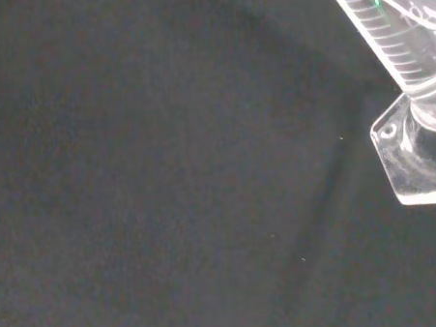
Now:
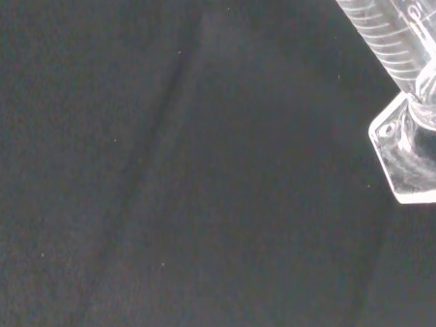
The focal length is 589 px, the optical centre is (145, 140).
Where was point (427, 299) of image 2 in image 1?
out of view
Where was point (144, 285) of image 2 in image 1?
out of view
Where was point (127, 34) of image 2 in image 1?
[280, 122]
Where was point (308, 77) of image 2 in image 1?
out of view
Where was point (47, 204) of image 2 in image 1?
[203, 305]
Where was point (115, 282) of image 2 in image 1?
out of view
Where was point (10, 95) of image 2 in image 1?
[161, 187]
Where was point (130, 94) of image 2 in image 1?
[288, 185]
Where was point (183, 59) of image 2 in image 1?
[344, 146]
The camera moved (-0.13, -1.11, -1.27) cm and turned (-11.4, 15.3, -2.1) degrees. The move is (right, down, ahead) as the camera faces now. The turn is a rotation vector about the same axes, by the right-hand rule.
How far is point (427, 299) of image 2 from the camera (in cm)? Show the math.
Match in image 1: out of view, so can't triangulate
Depth by eye ≈ 48.5 cm
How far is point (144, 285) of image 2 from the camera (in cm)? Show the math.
Match in image 1: out of view, so can't triangulate
Depth by eye ≈ 31.9 cm
